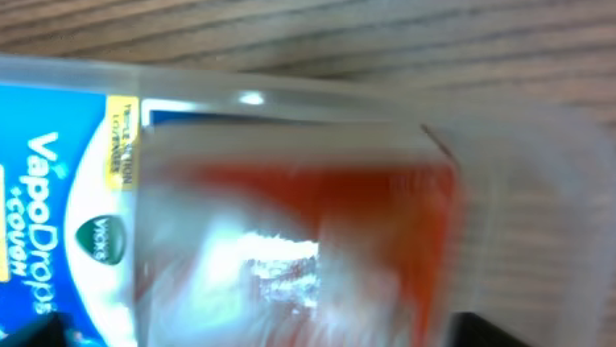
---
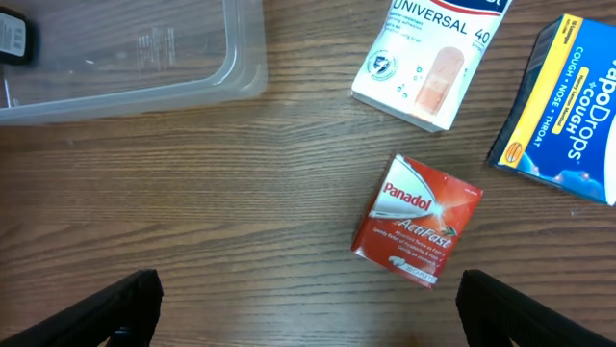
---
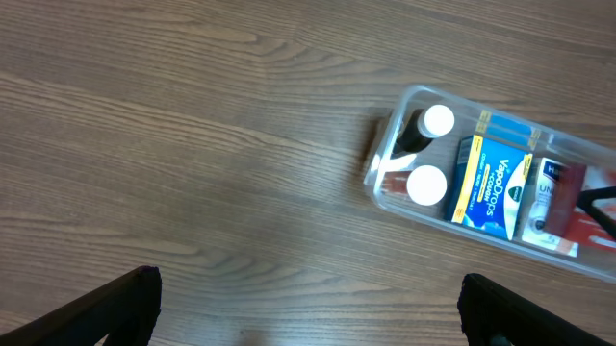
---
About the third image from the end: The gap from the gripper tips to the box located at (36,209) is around 105 millimetres.
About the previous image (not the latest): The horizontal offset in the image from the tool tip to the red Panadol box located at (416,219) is 84 millimetres right.
